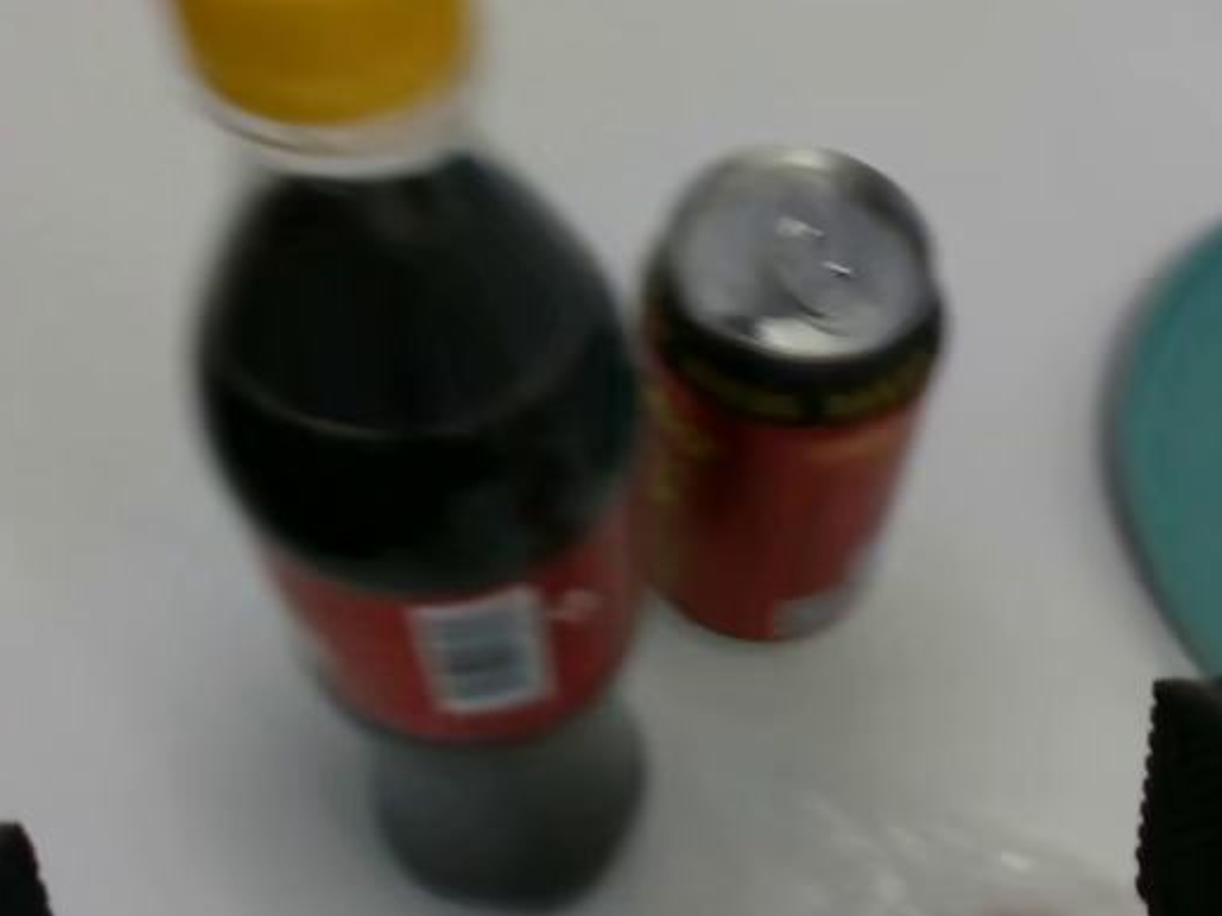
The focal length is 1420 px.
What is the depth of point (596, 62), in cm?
41.0
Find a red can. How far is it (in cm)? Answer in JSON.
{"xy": [788, 392], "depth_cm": 24.3}
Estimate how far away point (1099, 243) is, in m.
0.388
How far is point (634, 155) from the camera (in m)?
0.392
